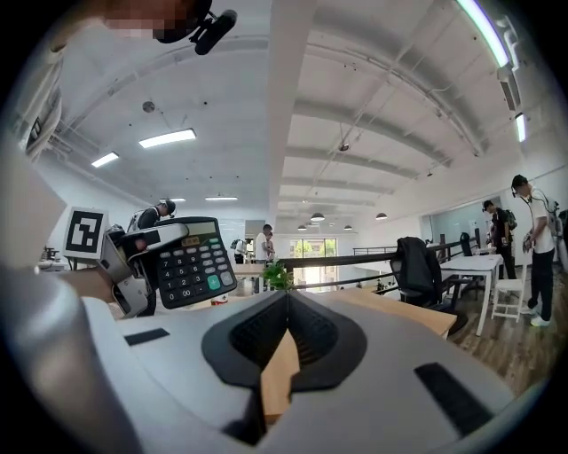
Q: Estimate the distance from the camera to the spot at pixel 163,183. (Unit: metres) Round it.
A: About 4.5 meters.
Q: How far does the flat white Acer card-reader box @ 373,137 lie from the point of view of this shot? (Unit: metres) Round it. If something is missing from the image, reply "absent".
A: absent
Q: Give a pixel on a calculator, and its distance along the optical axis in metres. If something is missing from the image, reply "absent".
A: 187,262, 0.2 meters
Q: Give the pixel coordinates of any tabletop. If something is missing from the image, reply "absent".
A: 398,309
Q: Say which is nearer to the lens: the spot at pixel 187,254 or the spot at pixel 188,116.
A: The spot at pixel 187,254 is closest.
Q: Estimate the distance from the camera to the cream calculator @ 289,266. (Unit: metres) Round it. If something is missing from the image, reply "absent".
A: absent
